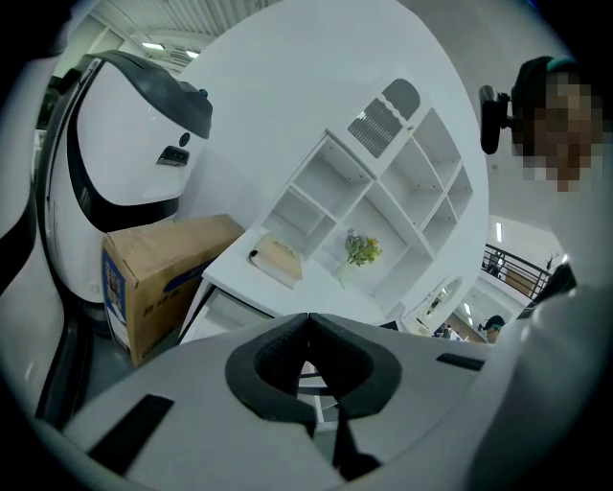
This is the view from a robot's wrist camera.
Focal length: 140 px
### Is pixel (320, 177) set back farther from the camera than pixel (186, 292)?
yes

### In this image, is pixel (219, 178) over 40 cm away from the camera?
yes

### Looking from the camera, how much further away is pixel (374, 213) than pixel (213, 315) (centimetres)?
54.5 cm

